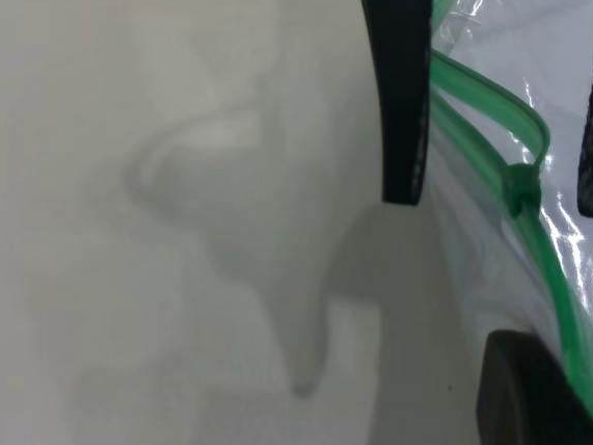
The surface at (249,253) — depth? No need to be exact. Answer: 237 mm
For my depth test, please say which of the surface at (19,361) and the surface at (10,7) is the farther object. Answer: The surface at (10,7)
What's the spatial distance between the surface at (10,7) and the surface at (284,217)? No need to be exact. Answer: 166 mm
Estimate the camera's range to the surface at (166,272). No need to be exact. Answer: 231 mm
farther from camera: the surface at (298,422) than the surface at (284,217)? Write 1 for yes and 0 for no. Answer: 0
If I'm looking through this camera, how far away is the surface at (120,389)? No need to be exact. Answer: 209 mm
